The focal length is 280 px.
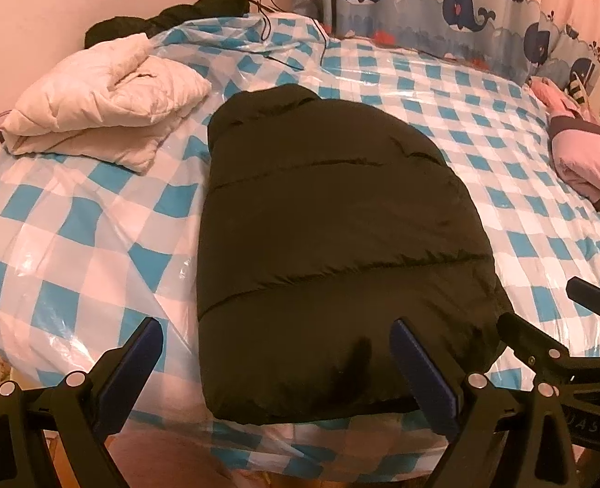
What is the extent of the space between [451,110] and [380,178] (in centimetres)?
66.7

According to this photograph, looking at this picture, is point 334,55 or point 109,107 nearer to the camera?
point 109,107

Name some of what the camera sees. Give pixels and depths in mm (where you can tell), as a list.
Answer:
- bed (61,258): 245 mm
- dark garment (203,6): 537 mm
- folded pink garment (584,157)
- folded cream quilted jacket (107,102): 261 mm
- black puffer jacket (336,235): 180 mm

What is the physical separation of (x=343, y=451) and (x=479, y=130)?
2.586 ft

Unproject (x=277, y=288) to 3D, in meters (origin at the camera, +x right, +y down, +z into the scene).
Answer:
(-0.013, 0.026, 0.165)

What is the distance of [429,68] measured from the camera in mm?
741

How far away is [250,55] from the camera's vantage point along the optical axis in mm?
617

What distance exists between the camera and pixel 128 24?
0.426m

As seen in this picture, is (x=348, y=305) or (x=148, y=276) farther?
(x=148, y=276)

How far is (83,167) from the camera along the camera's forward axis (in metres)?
0.312

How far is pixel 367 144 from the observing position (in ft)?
0.848

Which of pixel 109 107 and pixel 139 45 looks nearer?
pixel 109 107

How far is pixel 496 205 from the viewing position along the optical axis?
0.436m

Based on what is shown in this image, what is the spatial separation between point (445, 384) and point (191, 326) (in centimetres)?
26.8

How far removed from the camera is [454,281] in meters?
0.170

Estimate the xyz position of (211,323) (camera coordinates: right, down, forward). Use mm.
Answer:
(-56, 51, 171)

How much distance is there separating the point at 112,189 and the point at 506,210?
664 mm

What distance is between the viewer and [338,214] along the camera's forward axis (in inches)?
7.57
